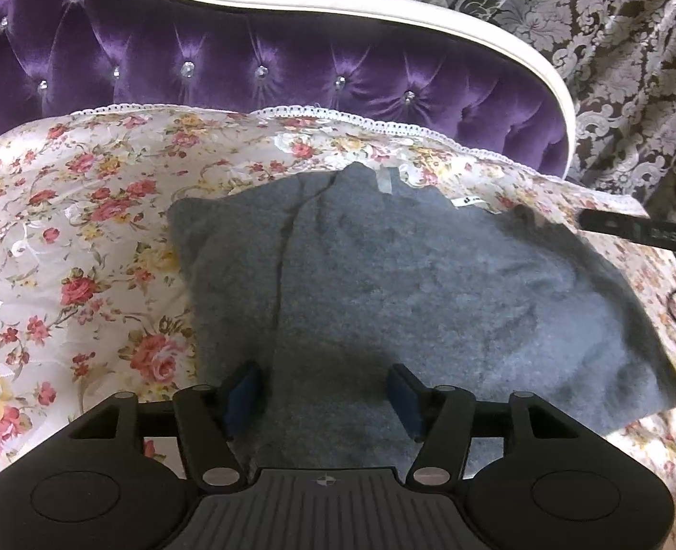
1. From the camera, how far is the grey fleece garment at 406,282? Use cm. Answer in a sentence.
The estimated depth of the grey fleece garment at 406,282 from the camera is 19.2 cm.
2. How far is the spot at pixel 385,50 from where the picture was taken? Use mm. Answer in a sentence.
From where the picture was taken, the spot at pixel 385,50 is about 372 mm away.
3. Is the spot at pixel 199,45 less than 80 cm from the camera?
Yes
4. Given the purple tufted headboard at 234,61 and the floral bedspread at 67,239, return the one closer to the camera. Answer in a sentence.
Out of the purple tufted headboard at 234,61 and the floral bedspread at 67,239, closest to the camera is the floral bedspread.
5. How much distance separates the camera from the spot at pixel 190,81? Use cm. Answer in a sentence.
The estimated depth of the spot at pixel 190,81 from the camera is 34.4 cm.
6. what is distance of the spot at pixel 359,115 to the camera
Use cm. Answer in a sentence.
The range from the camera to the spot at pixel 359,115 is 41.0 cm.
